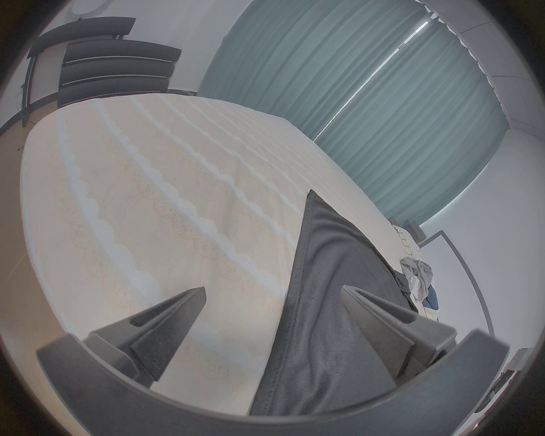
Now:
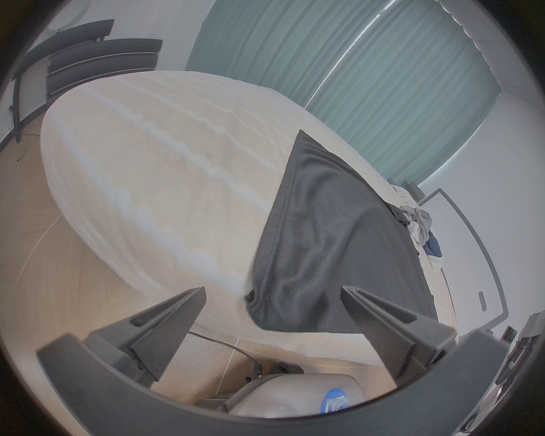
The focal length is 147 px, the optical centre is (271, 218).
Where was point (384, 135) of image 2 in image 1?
[392, 174]
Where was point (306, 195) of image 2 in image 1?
[309, 328]
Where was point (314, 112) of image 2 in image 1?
[324, 144]
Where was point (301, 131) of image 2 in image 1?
[312, 192]
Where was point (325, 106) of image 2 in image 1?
[336, 139]
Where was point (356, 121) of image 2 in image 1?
[365, 157]
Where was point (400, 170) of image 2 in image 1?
[403, 209]
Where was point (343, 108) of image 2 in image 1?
[354, 144]
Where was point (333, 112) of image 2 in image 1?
[342, 147]
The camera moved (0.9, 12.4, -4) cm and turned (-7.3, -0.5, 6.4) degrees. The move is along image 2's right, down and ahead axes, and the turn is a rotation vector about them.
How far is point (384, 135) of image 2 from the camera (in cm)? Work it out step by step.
Match in image 1: (392, 174)
Lens distortion: too large to triangulate
Depth by eye: about 122.5 cm
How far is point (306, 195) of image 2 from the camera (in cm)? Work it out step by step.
Match in image 1: (309, 328)
Lens distortion: too large to triangulate
Depth by eye: about 18.6 cm
